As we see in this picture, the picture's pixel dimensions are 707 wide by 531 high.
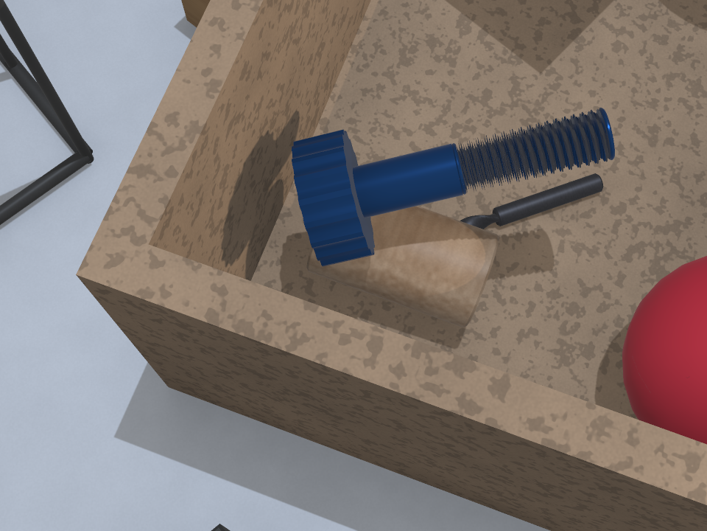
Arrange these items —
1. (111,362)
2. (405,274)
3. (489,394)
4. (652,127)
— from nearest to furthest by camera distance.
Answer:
1. (489,394)
2. (405,274)
3. (111,362)
4. (652,127)

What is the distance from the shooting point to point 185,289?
22.8 cm

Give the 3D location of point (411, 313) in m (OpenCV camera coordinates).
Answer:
(0.020, 0.017, 0.348)

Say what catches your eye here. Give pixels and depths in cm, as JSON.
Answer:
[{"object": "bolt", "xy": [425, 176], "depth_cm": 28.7}]

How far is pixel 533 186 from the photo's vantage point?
36.4 centimetres

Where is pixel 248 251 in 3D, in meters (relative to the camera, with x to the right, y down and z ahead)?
(-0.035, -0.005, 0.334)

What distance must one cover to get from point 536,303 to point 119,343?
14.6 cm

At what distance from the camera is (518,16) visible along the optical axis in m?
0.388

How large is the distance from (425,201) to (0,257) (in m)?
0.163

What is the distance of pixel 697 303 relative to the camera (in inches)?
11.25

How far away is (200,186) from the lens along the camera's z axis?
0.256 metres

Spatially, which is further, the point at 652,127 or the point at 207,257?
the point at 652,127

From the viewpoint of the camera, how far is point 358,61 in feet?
1.251

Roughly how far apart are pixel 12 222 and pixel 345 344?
0.188 m

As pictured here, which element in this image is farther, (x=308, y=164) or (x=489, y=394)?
(x=308, y=164)

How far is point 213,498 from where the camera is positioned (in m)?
0.330

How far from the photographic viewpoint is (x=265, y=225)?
13.57 inches

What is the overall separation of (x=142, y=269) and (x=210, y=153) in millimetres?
40
